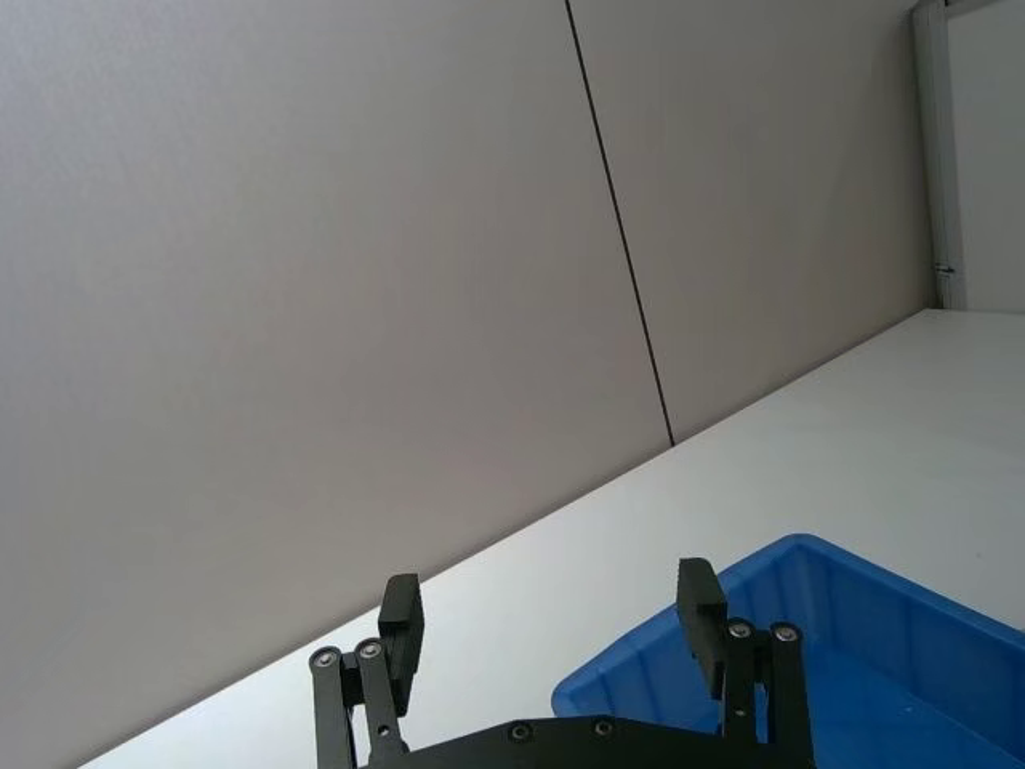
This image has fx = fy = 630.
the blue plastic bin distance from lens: 319 mm
